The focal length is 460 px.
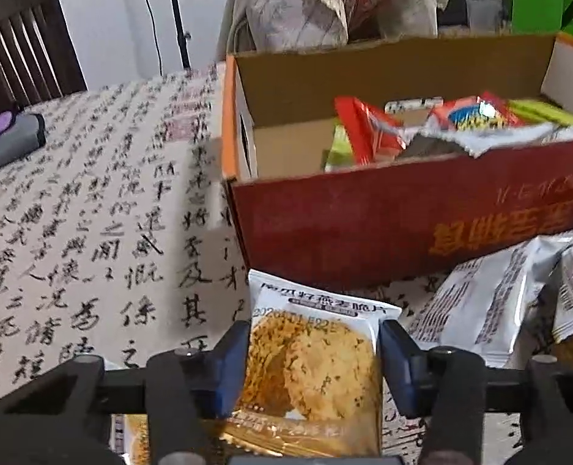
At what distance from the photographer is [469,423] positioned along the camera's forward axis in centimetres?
6.9

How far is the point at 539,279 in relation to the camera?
17.2 cm

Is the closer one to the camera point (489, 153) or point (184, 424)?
point (184, 424)

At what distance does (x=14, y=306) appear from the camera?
24.3cm

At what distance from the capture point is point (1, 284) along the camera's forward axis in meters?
0.261

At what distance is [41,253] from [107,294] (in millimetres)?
83

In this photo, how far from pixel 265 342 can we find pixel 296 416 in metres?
0.028

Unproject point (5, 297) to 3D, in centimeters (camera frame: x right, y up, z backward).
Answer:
(-18.0, -4.2, -25.0)

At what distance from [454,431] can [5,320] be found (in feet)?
0.846

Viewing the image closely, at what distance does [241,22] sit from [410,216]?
105.1 cm

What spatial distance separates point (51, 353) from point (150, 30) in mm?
1677

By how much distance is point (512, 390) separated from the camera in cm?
8.8

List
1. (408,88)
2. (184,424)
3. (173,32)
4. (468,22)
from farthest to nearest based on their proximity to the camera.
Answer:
(468,22) > (173,32) > (408,88) > (184,424)

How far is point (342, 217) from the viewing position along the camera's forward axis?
0.641 feet

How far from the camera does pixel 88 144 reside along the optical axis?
438 mm

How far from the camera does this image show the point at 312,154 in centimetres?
35.3

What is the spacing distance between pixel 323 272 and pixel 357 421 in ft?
0.331

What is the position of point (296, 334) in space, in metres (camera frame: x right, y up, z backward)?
(0.003, -0.032, -0.141)

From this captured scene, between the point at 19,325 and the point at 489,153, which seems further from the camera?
the point at 19,325

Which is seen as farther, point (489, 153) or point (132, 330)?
point (132, 330)

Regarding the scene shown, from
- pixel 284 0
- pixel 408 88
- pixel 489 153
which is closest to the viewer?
pixel 489 153

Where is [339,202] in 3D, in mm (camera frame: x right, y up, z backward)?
(22, 12, -190)

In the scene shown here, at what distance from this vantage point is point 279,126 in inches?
15.84
